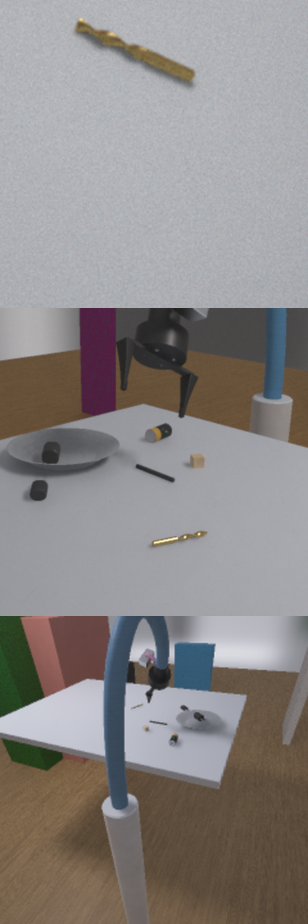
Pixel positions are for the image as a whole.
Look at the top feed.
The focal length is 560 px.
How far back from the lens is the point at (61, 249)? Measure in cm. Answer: About 26.2 centimetres.
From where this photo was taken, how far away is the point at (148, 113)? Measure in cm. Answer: Looks like 31.1 centimetres.
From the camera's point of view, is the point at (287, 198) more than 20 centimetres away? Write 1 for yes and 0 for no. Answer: 1
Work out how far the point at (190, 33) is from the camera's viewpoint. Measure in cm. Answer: 34.6 centimetres, roughly.
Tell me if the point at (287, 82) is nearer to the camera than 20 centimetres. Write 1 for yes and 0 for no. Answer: 0
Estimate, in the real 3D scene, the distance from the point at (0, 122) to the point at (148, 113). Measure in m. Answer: ~0.082 metres
